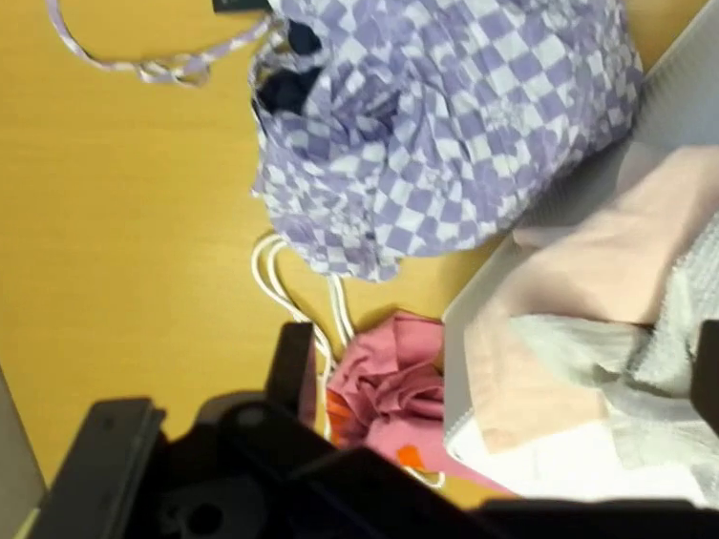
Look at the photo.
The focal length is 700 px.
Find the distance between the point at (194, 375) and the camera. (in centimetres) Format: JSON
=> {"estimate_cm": 72.7}
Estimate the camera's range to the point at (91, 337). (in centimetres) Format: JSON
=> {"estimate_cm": 72.1}
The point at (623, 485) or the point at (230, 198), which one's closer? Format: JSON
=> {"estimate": "point at (623, 485)"}
